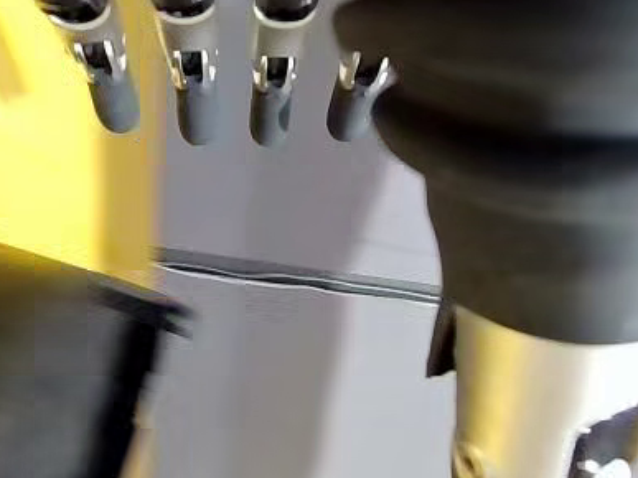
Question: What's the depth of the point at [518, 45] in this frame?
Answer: 5.1 centimeters

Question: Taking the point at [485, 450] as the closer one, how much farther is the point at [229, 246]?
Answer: 64.7 centimeters

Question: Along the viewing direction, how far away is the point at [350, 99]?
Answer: 15.3 centimeters

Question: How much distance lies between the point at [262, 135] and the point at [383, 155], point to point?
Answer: 56.5 centimeters

